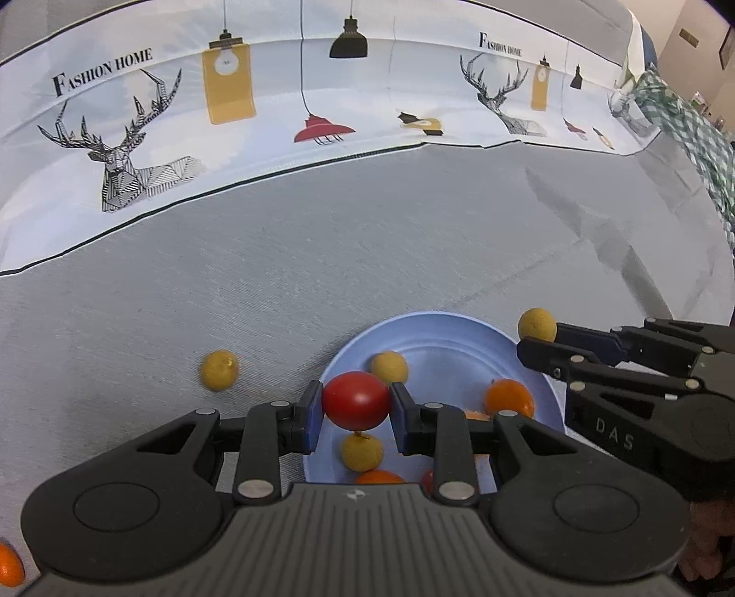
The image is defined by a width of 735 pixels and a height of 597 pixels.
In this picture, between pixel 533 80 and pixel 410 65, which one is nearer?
pixel 410 65

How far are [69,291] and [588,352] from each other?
15.44 inches

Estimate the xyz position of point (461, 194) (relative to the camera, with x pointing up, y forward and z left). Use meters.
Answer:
(0.135, 0.376, -0.121)

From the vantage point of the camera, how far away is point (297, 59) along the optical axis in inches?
14.13

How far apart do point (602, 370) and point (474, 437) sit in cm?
8.0

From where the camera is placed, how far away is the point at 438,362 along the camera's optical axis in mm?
259

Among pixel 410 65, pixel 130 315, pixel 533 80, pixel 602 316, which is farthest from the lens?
pixel 533 80

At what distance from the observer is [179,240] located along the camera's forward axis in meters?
0.279

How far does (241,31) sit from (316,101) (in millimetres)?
150

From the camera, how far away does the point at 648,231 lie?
18.40 inches

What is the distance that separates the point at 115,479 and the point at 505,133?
0.635 m

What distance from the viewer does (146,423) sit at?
7.93 inches

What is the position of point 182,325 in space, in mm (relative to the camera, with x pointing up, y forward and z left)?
(-14, 244, 139)

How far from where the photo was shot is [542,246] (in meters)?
0.362

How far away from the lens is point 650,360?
14.0cm

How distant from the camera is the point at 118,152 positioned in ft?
1.014

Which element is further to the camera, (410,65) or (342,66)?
(410,65)
